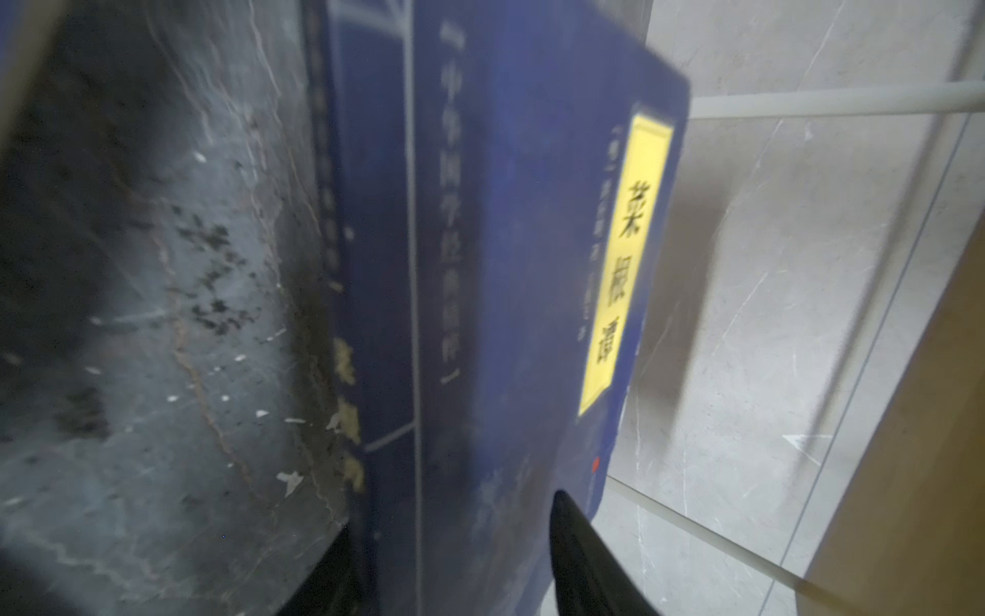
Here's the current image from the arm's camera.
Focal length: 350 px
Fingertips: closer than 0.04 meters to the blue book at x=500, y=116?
nope

